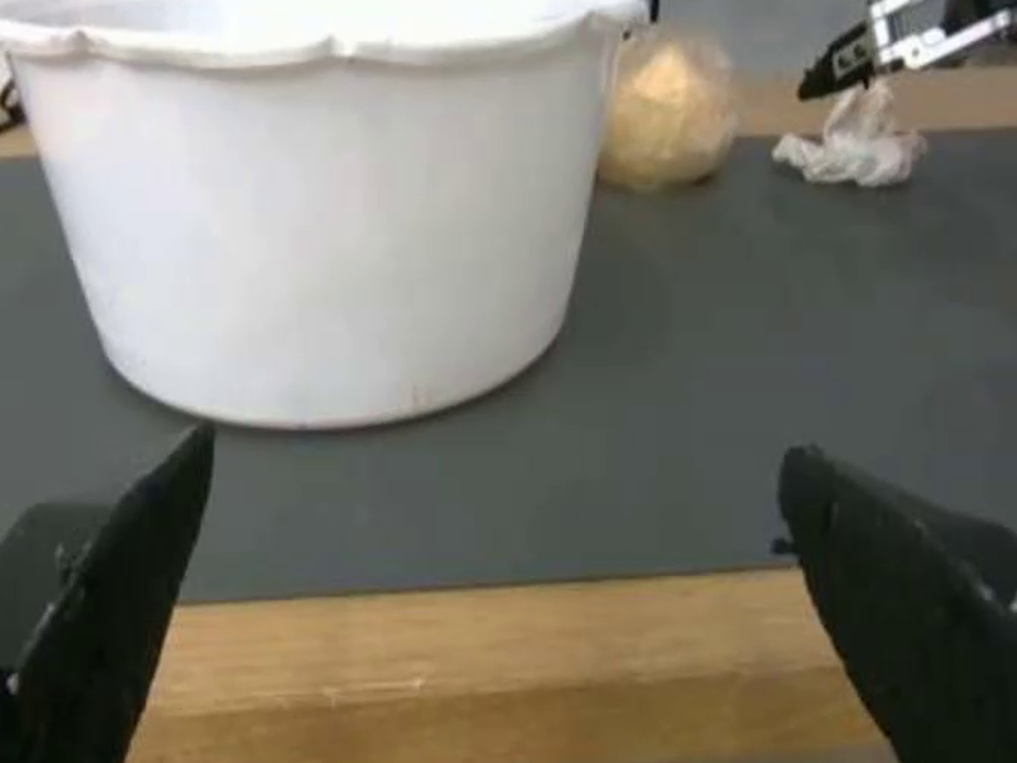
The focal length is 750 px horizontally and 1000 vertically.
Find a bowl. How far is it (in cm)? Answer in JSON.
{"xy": [318, 195], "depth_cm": 19.6}
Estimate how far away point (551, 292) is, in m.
0.26
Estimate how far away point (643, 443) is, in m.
0.23
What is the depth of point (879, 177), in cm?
43.1
